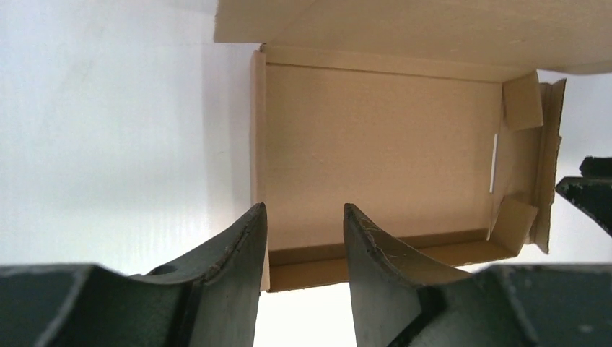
Input: The spot at pixel (x=462, y=126) and the spot at pixel (x=186, y=229): which is further from the camera?
Output: the spot at pixel (x=462, y=126)
Input: At what distance from the camera does the spot at pixel (x=229, y=195) appear?
Output: 7.6 inches
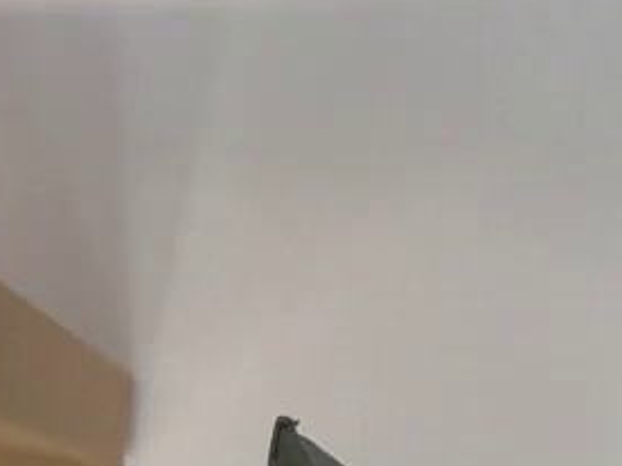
Input: At what distance from the camera does the spot at pixel (x=41, y=127) appear?
Output: 12.7 inches
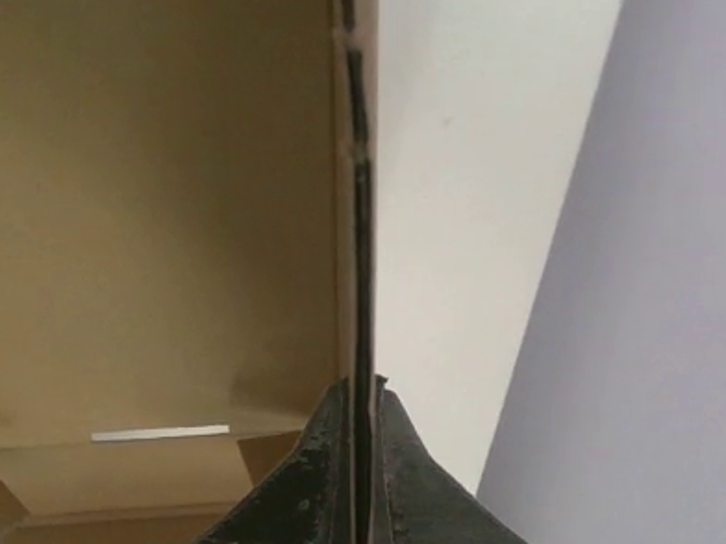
Input: At what distance from the camera does the spot at pixel (x=638, y=69) appear?
Output: 24.3 inches
